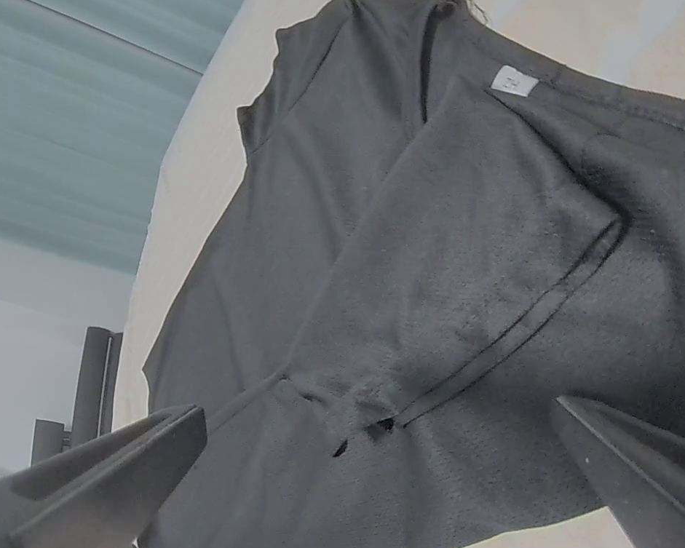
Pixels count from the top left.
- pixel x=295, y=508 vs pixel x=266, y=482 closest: Pixel x=295, y=508.
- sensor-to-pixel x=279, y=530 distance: 0.193 metres.
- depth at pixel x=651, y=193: 0.081 metres.
